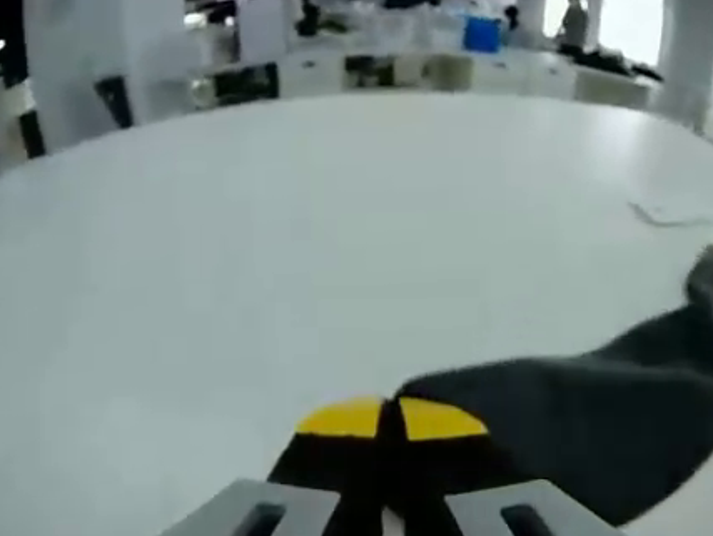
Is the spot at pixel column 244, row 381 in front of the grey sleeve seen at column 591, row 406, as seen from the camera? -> No.
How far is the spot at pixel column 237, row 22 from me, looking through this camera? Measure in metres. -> 1.630
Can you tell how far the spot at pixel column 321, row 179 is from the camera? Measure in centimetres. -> 40.0
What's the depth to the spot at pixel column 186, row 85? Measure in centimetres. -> 223.4
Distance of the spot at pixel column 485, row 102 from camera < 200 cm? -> Yes.
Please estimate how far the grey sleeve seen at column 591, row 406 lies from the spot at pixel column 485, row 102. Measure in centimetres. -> 70.4
